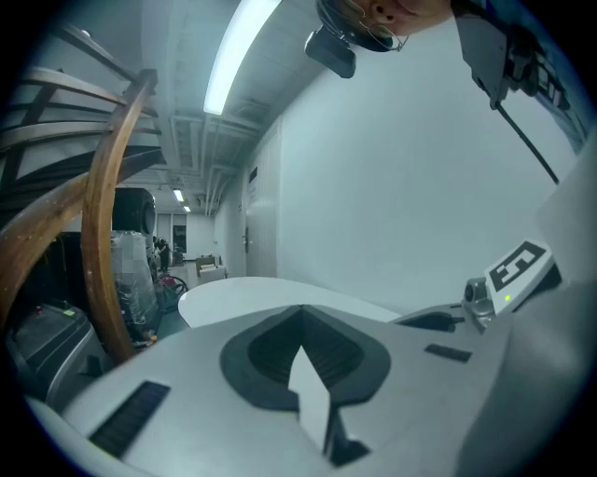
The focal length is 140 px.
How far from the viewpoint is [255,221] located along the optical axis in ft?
4.601

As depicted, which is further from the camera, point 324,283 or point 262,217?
point 262,217

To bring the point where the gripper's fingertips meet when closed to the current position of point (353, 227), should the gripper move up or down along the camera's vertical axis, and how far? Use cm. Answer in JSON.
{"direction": "up", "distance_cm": 8.9}

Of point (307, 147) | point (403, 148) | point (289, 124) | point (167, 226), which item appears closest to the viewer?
point (403, 148)

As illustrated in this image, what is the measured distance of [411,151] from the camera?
0.341 m

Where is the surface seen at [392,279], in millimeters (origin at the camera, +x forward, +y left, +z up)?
(410, -312, -145)

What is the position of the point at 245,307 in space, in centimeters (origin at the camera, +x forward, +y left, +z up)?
(44.9, 18.7, -25.2)

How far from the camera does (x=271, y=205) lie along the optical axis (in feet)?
3.562

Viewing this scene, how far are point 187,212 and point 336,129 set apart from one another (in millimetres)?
4153

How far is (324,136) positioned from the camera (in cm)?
63.6

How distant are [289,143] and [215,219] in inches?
138.82

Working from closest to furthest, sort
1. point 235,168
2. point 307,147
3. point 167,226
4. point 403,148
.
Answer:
point 403,148 → point 307,147 → point 235,168 → point 167,226

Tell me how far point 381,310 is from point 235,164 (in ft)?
8.281

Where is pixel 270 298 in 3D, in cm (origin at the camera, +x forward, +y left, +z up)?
(53.1, 11.1, -24.8)

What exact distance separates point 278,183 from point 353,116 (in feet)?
2.153

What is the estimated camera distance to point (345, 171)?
55.4 cm

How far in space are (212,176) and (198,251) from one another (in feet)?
7.569

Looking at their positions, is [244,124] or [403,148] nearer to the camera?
[403,148]

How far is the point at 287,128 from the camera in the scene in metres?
0.901

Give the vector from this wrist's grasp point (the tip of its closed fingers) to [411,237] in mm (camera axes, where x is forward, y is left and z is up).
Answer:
(256, -340, 52)

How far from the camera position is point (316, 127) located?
671 mm

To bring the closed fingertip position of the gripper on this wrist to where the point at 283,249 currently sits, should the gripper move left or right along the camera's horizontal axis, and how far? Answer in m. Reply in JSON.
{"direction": "left", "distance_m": 0.115}

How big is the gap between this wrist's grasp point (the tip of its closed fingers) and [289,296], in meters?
0.480

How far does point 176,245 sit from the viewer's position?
3236 mm

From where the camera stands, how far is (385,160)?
41.6 centimetres

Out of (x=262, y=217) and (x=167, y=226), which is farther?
(x=167, y=226)

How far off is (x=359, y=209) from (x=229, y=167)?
2183mm
